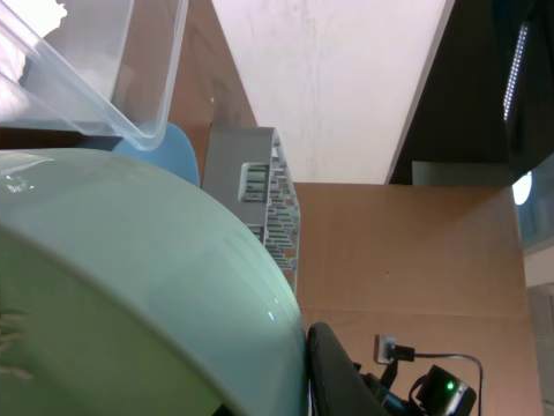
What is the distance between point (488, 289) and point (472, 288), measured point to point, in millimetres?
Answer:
About 46 mm.
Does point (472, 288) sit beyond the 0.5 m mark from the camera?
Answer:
Yes.
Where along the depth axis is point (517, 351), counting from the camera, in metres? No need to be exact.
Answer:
About 1.00 m.
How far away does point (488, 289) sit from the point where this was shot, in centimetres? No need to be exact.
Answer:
About 106 cm.
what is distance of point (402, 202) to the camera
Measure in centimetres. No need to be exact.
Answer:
About 118 cm.
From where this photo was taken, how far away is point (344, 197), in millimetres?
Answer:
About 1214 mm.
